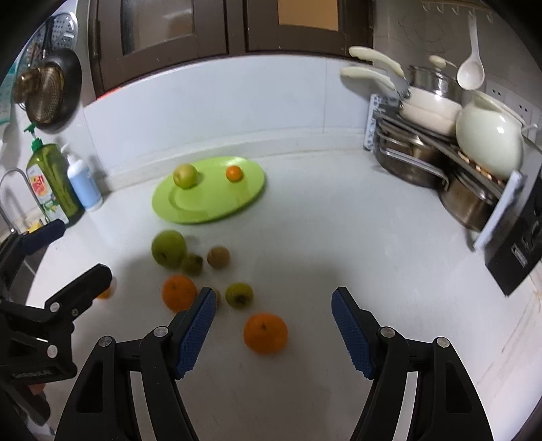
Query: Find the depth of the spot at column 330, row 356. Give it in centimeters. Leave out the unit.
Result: 17.7
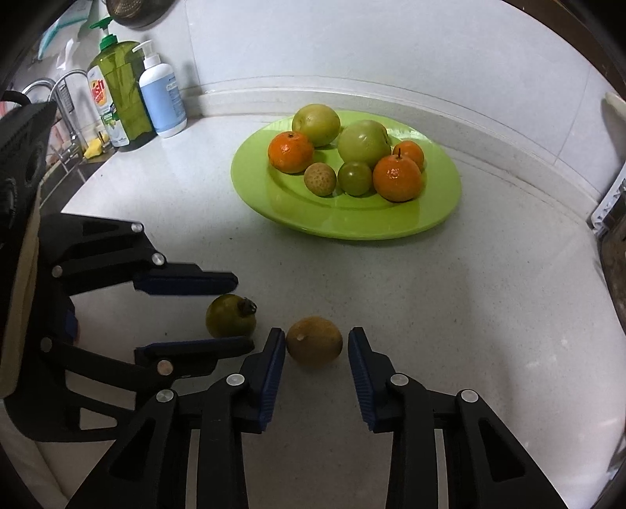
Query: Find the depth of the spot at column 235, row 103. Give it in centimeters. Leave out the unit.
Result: 31.0
